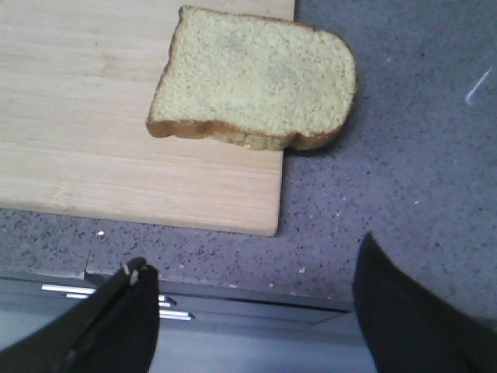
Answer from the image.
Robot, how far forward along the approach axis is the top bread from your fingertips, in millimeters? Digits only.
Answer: 188
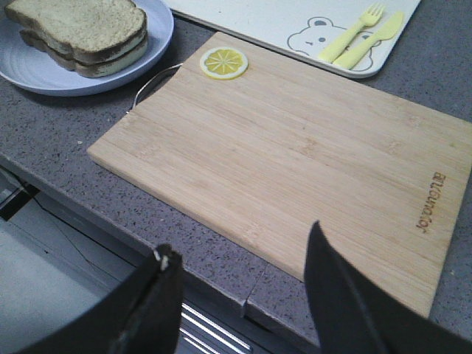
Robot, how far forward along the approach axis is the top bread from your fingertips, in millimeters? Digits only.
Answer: 350
